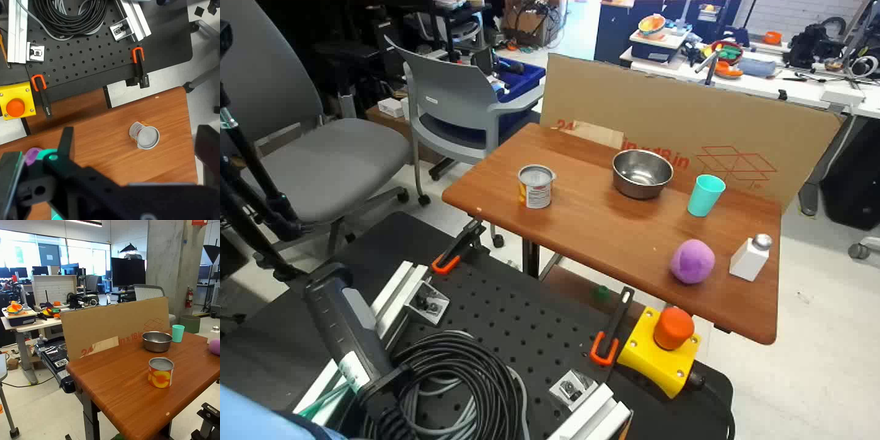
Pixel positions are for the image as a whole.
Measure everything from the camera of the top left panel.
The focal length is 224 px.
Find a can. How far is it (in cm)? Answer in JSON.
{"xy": [145, 135], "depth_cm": 56.4}
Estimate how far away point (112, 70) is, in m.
0.594
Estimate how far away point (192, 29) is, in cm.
130.3
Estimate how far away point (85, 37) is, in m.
0.554
